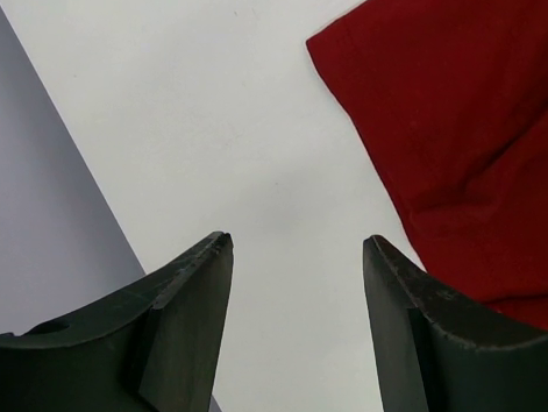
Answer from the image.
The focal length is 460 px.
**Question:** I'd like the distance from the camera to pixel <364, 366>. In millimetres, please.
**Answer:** Approximately 290 millimetres

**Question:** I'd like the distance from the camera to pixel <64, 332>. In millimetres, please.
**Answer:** Approximately 74 millimetres

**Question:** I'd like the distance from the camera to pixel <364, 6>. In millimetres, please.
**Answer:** Approximately 211 millimetres

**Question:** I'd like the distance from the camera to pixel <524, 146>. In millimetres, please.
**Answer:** Approximately 194 millimetres

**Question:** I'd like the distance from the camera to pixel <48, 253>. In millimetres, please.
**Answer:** Approximately 357 millimetres

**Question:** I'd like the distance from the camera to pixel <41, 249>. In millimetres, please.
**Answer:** Approximately 354 millimetres

